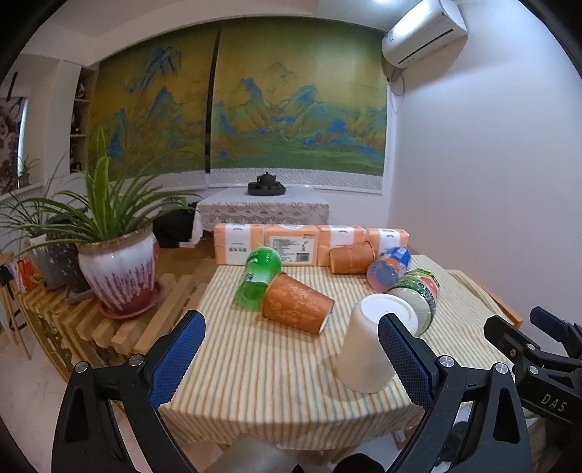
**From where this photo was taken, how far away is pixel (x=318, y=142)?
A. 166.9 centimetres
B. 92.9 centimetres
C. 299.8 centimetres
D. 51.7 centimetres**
A

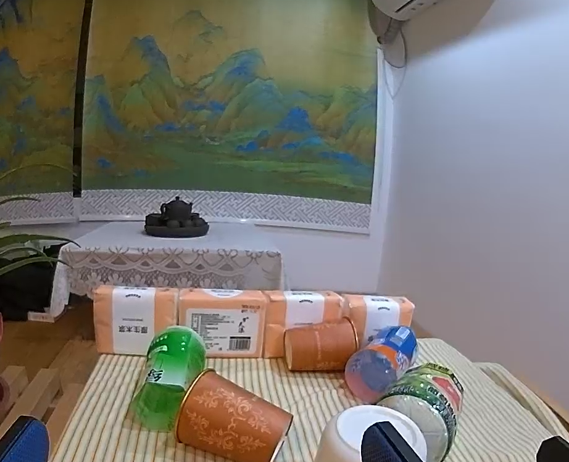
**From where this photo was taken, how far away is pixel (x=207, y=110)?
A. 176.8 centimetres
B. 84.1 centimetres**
A

